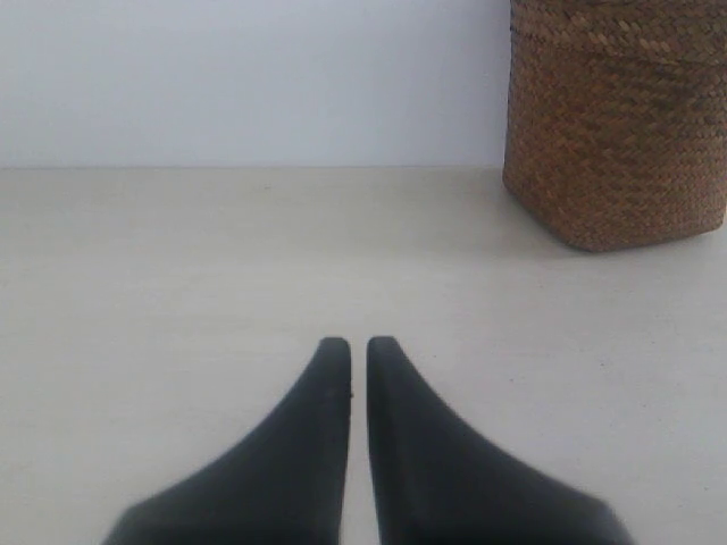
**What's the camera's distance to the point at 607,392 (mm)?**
about 371 mm

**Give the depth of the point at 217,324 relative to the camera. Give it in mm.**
about 431 mm

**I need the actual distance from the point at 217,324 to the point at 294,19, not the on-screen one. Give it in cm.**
about 35.1 cm

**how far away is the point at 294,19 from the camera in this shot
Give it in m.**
about 0.604 m

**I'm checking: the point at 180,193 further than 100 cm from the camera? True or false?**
false

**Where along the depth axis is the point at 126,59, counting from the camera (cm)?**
about 62.3 cm

